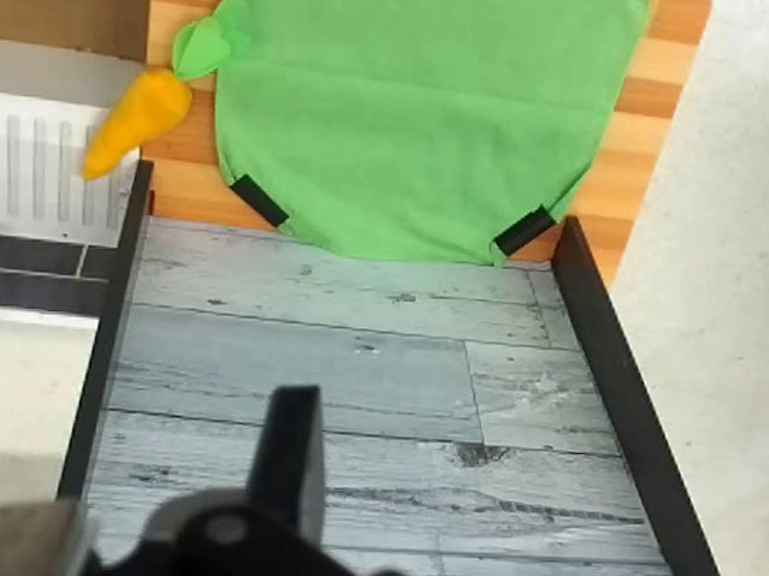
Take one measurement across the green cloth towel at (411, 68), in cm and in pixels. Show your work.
True span ≈ 31.4 cm
Edge pixels: (190, 25), (612, 109)
Span in pixels = √((612 - 190)² + (109 - 25)²) = 430 px
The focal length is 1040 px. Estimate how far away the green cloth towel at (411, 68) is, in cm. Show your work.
Distance = focal length · true span / span in pixels = 1040 · 31.4 / 430 = 75.9 cm
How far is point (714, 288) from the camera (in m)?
1.562
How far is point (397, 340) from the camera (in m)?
0.749
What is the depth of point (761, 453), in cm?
175.9
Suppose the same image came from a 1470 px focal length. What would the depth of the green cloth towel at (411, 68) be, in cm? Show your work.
Distance = focal length · true span / span in pixels = 1470 · 31.4 / 430 = 107.3 cm
